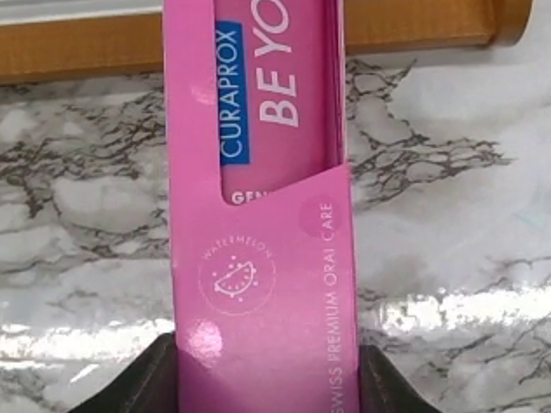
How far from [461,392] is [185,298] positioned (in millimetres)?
164

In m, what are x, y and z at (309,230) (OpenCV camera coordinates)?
(0.007, 0.005, 0.135)

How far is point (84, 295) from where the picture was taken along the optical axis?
0.27 metres

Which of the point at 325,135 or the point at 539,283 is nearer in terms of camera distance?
the point at 325,135

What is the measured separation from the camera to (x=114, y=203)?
276 mm

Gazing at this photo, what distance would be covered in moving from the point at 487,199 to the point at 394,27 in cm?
7.8

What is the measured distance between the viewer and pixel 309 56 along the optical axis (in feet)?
0.49

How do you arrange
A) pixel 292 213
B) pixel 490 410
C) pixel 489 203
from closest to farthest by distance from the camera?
pixel 292 213
pixel 490 410
pixel 489 203

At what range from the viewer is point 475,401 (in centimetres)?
25.8

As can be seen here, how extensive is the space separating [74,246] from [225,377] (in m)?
0.16

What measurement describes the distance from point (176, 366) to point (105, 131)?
17.2 centimetres

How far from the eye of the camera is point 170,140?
0.14 metres

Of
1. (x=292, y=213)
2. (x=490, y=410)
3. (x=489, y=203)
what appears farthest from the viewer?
(x=489, y=203)

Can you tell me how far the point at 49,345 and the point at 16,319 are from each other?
1.6cm

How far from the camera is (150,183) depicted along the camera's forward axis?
0.911 ft

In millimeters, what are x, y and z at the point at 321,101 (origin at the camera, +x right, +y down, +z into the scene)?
(10, -22, 149)

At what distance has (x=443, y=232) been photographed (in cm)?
27.5

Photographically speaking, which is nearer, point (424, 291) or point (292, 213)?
point (292, 213)

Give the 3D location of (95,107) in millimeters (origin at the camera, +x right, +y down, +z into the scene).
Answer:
(-73, -40, 285)

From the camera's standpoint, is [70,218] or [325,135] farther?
[70,218]

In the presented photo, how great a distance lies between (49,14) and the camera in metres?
0.29

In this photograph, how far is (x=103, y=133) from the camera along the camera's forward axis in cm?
28.3

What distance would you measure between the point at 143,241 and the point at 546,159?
0.17m
